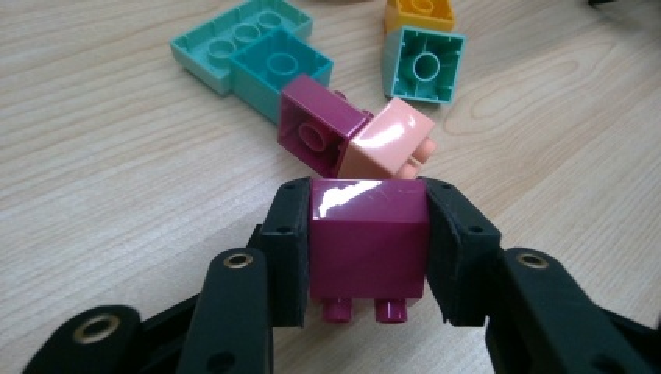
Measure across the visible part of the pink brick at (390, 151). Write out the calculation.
True span ≈ 2.5 cm
Edges: (361, 130), (416, 170)
Span in pixels = √((416 − 361)² + (170 − 130)²) = 68 px
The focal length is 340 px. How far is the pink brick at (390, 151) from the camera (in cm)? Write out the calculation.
Depth = focal length × true span / span in pixels = 340 × 2.5 / 68 = 12.5 cm
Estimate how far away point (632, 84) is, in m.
0.22
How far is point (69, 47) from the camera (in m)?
0.16
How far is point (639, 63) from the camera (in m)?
0.23
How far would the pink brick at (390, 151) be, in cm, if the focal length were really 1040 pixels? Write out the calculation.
Depth = focal length × true span / span in pixels = 1040 × 2.5 / 68 = 38.2 cm
